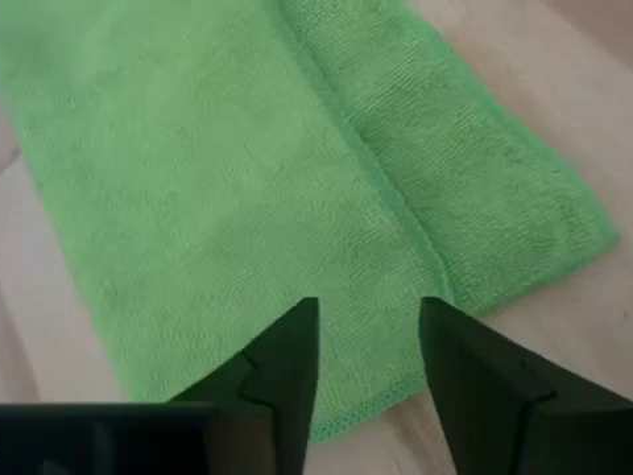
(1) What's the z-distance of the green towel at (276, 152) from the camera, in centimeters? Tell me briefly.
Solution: The z-distance from the camera to the green towel at (276, 152) is 16.4 cm.
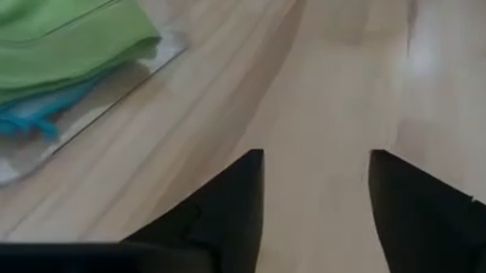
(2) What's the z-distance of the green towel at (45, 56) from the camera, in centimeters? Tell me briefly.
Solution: The z-distance from the camera to the green towel at (45, 56) is 30.4 cm.
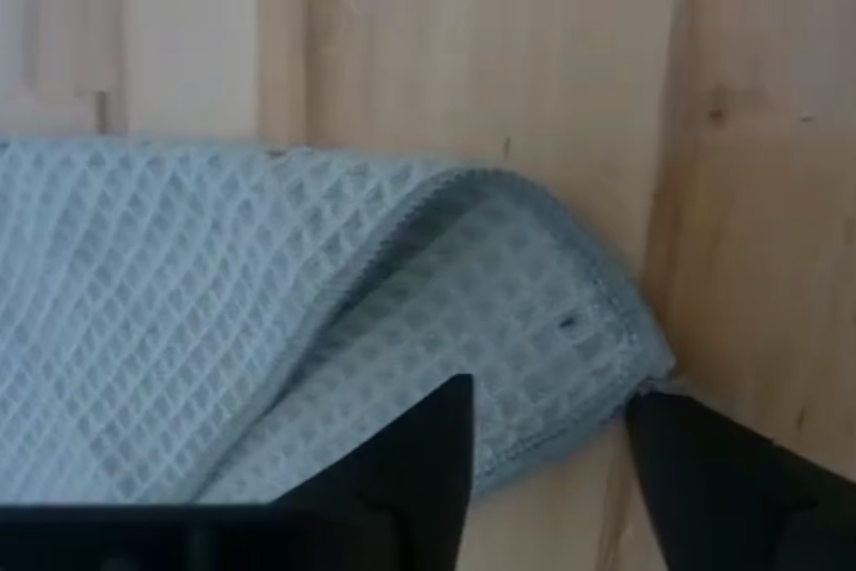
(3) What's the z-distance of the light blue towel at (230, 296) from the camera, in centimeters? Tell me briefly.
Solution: The z-distance from the camera to the light blue towel at (230, 296) is 12.8 cm.
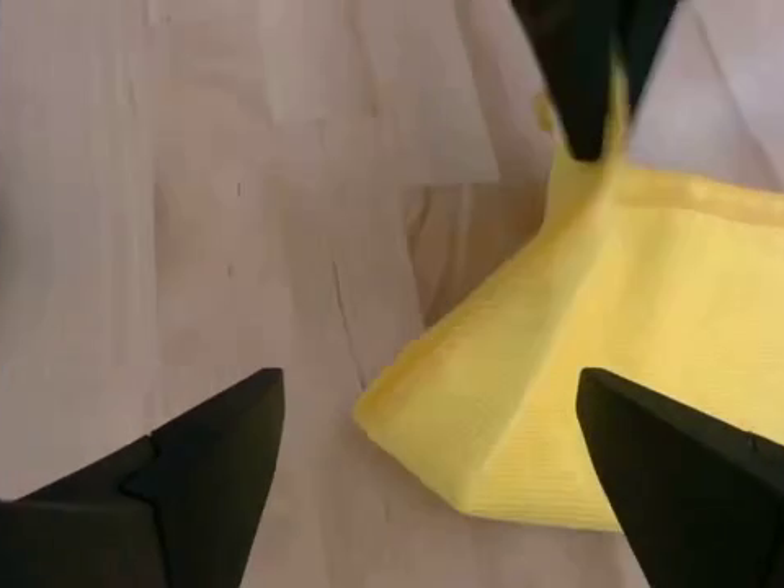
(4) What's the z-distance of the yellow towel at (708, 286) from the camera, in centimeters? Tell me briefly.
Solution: The z-distance from the camera to the yellow towel at (708, 286) is 22.1 cm.
